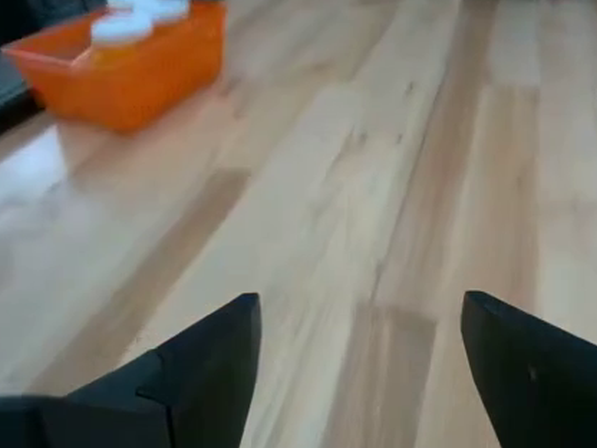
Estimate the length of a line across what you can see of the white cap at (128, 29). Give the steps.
Actual size ≈ 4.2 cm
Opposite edges: (91, 29), (151, 29)
Apparent size = 151 - 91 = 60 px
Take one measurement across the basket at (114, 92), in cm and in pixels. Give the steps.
Actual size ≈ 15.4 cm
Opposite edges: (27, 82), (221, 57)
Apparent size = √((221 - 27)² + (82 - 57)²) = 196 px
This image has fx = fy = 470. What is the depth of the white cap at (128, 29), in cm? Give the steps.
Depth = focal length × actual size / apparent size = 470 × 4.2 / 60 = 32.9 cm
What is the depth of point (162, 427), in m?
0.058
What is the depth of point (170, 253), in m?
0.250
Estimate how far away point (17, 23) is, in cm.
274.3
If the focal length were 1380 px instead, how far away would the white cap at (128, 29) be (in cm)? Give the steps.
Depth = focal length × actual size / apparent size = 1380 × 4.2 / 60 = 96.6 cm
